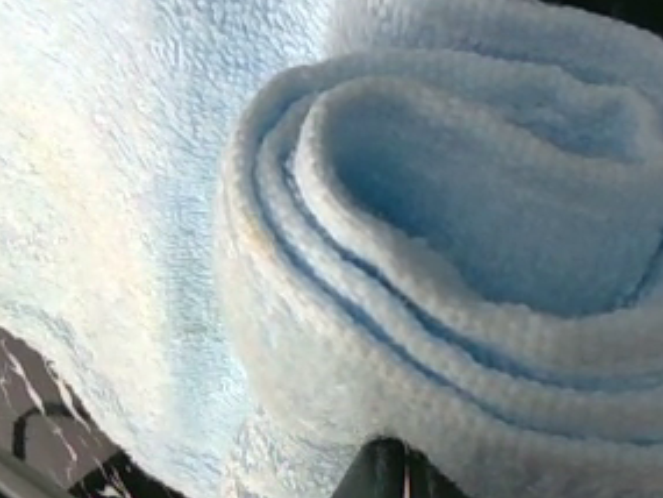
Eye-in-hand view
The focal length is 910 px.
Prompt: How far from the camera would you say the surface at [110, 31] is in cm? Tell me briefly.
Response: 16.4 cm from the camera.

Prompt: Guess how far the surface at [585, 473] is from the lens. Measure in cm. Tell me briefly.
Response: Around 10.5 cm.

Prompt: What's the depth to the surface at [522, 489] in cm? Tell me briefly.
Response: 10.9 cm, roughly.

